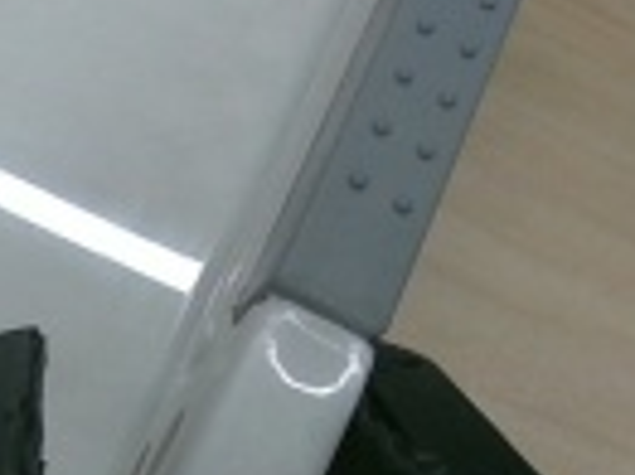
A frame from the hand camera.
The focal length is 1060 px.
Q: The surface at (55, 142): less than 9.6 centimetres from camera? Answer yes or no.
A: no
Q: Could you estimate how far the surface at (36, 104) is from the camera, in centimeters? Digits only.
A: 19.0
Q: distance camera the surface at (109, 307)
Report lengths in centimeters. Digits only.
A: 18.1
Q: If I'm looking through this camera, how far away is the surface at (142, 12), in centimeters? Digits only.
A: 20.2
